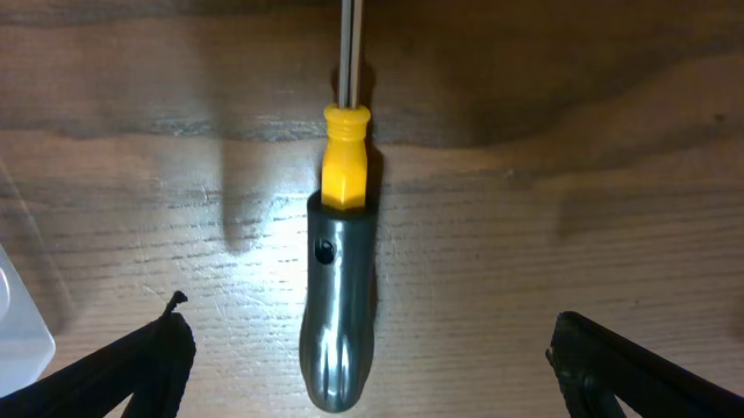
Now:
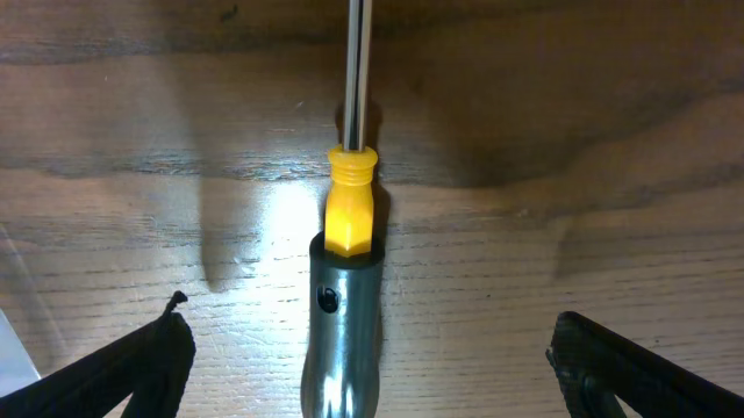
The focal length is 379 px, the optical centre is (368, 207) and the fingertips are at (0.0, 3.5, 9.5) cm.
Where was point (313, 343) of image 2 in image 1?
[310, 297]
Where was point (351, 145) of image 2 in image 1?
[346, 103]
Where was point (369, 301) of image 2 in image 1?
[364, 257]
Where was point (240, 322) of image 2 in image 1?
[241, 282]
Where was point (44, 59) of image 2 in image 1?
[56, 22]
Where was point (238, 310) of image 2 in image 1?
[240, 270]
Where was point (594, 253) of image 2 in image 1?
[577, 214]
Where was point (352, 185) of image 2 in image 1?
[347, 140]
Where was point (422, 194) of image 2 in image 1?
[414, 155]
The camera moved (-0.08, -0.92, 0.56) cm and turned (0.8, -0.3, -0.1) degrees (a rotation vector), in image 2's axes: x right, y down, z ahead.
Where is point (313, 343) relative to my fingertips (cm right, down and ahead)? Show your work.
Match in image 1: (310, 297)
Lens distortion: small
With the camera's turn undone = (310, 297) rotated by (-0.8, 0.3, 0.1) degrees = (312, 302)
Disparity in y = 302 - 343 = -41 px
Pixels from centre = 302 - 207 = 95 px
Depth = (focal length * move down - pixels from centre * move ahead) / disparity = (379 * (-0.92) - 95 * 0.56) / (-41) = (-348.68 - 53.2) / (-41) = -401.88 / (-41) = 9.8 cm
Right of the camera = (x - centre x) * depth / focal length = (313 - 368) * 9.8 / 379 = -1.4 cm
Down from the camera = (y - centre y) * depth / focal length = (343 - 207) * 9.8 / 379 = 3.5 cm
From the fingertips = (right, down, depth) - fingertips = (-1.4, 3.5, 9.8) - (0.0, 3.5, 9.5) = (-1.4, 0.0, 0.3) cm
Would the fingertips close on that exact spot? yes
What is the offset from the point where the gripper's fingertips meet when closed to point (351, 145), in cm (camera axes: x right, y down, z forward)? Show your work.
Match in image 1: (346, 103)
Lens distortion: small
With the camera's turn undone = (346, 103) rotated by (-0.8, 0.3, 0.1) degrees = (348, 109)
Disparity in y = 109 - 145 = -36 px
Pixels from centre = 109 - 207 = -98 px
Depth = (focal length * move down - pixels from centre * move ahead) / disparity = (379 * (-0.92) - (-98) * 0.56) / (-36) = (-348.68 - (-54.88)) / (-36) = -293.8 / (-36) = 8.2 cm
Right of the camera = (x - centre x) * depth / focal length = (351 - 368) * 8.2 / 379 = -0.4 cm
Down from the camera = (y - centre y) * depth / focal length = (145 - 207) * 8.2 / 379 = -1.3 cm
From the fingertips = (right, down, depth) - fingertips = (-0.4, -1.3, 8.2) - (0.0, 3.5, 9.5) = (-0.4, -4.8, -1.3) cm
Would the fingertips close on that exact spot? no
